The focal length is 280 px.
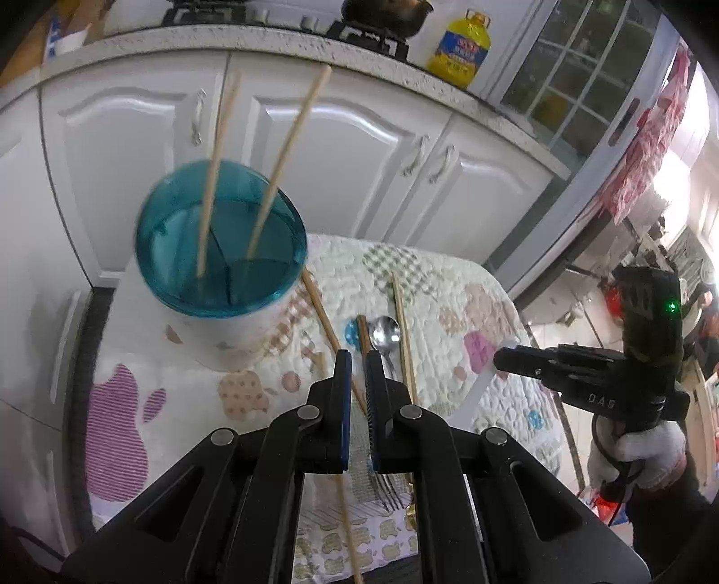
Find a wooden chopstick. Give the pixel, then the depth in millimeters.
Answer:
[346, 517], 177 millimeters

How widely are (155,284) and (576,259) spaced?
1.263 meters

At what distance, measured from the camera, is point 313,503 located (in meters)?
0.177

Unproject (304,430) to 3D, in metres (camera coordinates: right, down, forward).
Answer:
(-0.015, 0.039, 0.071)

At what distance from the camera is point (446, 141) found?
1.691 ft

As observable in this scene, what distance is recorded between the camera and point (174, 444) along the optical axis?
0.165 meters

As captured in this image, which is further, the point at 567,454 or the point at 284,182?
the point at 284,182

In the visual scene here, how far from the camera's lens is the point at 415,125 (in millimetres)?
473

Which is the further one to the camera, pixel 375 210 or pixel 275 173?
pixel 375 210

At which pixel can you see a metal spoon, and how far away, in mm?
(385, 335), 292 mm

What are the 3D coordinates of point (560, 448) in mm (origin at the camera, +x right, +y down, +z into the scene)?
(307, 233, 281)

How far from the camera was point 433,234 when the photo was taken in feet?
2.500

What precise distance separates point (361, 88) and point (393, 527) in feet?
2.006

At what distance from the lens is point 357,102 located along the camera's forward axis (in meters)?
0.418

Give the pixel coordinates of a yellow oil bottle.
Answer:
[459, 47]

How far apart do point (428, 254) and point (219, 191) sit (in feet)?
1.108

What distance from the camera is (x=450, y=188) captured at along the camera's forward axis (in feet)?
2.062

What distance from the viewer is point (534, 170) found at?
605mm

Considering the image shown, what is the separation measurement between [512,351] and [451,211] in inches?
23.37

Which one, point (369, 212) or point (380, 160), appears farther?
point (369, 212)
